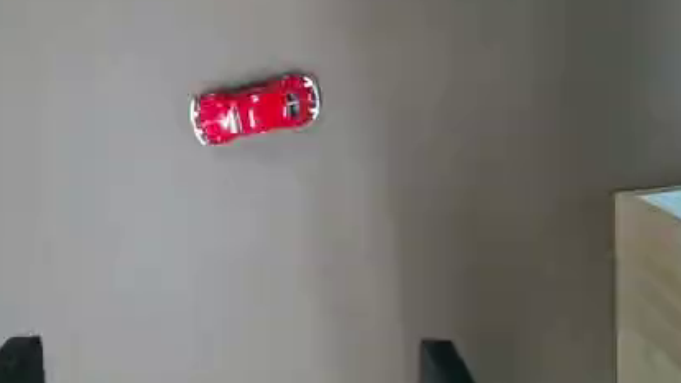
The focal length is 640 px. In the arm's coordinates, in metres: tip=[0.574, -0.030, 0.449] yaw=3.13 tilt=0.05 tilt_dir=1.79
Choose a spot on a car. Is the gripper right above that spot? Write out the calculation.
Car: at (254, 107)
Going straight down, the gripper lands at: (262, 115)
Error right in the image ≈ -0.008 m
Error up in the image ≈ 0.008 m
Image right, in the arm's axes = (cos(yaw), sin(yaw)) = (cos(3.13), sin(3.13)) = (-1.000, 0.012)
Image up, in the arm's axes = (-sin(yaw), cos(yaw)) = (-0.012, -1.000)
Move = error right × image right + error up × image up = -0.008 × (-1.000, 0.012) + 0.008 × (-0.012, -1.000) = (0.008, -0.008) m
New position = tip + move = (0.574, -0.030) + (0.008, -0.008) = (0.582, -0.038) m
Length of the move = √(0.008² + (-0.008)²) = 0.011 m
Lined up (within 0.02 m)? 0.011 < 0.02, so yes
